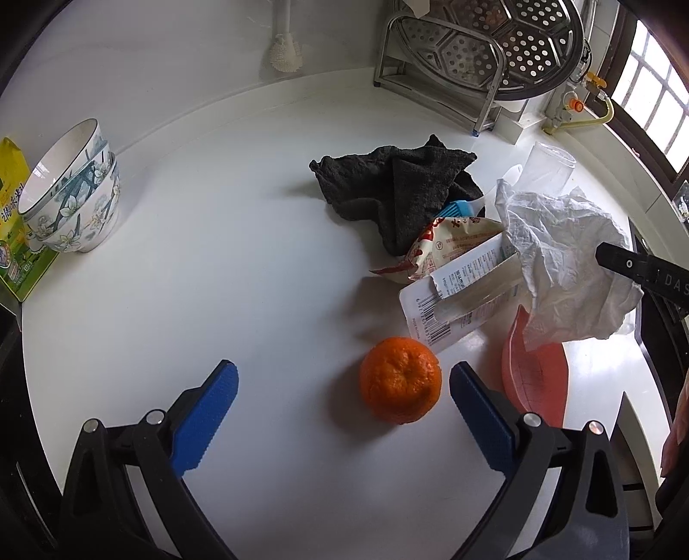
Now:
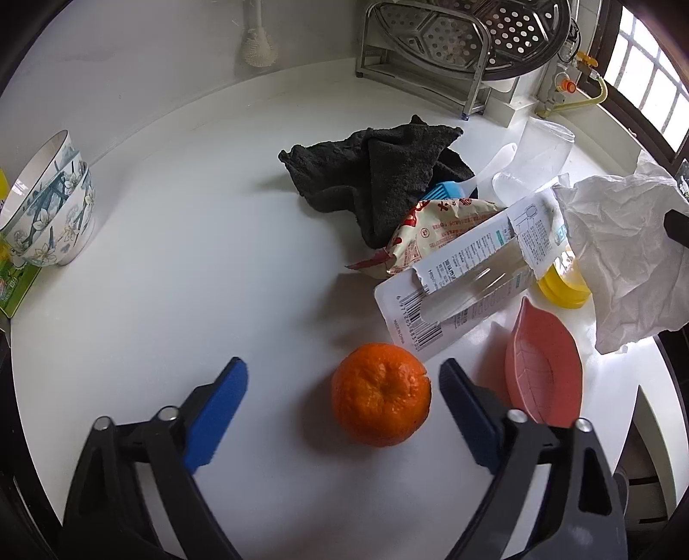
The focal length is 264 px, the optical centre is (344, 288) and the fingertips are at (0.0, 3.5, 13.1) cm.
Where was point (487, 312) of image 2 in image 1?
[487, 316]
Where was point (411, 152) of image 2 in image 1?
[431, 173]
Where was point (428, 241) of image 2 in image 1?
[441, 252]
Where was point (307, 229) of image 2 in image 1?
[332, 235]
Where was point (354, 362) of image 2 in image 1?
[382, 351]
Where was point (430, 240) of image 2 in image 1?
[443, 251]
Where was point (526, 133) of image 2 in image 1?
[532, 156]
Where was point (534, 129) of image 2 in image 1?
[539, 153]
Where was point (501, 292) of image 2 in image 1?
[500, 299]
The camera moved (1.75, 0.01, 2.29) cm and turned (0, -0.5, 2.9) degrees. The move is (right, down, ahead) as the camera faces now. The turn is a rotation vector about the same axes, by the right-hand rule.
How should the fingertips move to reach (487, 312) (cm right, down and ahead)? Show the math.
In image 1: (487, 316)
Lens distortion: too large to triangulate
Depth ≈ 13.9 cm
Right of the camera ≈ 8.4 cm
Down from the camera ≈ 1.4 cm
From the fingertips = (right, down, depth) - fingertips = (8.4, 1.4, 13.9) - (0.0, 3.5, 13.1) = (8.4, -2.1, 0.8) cm
Would the fingertips close on that exact spot? no
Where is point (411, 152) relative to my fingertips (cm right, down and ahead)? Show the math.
In image 1: (431, 173)
Lens distortion: too large to triangulate
Depth ≈ 15.0 cm
Right of the camera ≈ 4.3 cm
Down from the camera ≈ -8.7 cm
From the fingertips = (right, down, depth) - fingertips = (4.3, -8.7, 15.0) - (0.0, 3.5, 13.1) = (4.3, -12.2, 1.9) cm
Would the fingertips close on that exact spot? no
